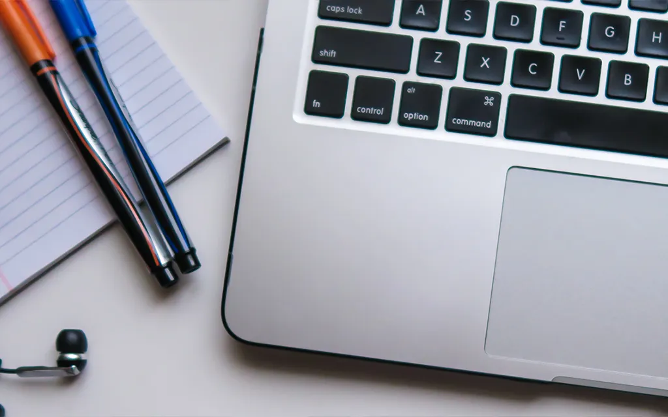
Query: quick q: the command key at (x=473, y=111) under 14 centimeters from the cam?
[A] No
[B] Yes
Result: A
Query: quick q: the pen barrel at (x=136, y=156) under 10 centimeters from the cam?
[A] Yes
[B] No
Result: B
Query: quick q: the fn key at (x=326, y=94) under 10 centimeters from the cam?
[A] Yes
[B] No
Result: B
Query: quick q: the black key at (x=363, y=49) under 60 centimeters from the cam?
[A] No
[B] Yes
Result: B
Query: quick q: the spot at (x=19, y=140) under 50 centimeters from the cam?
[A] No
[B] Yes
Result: B
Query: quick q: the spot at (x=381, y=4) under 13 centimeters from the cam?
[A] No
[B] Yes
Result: A
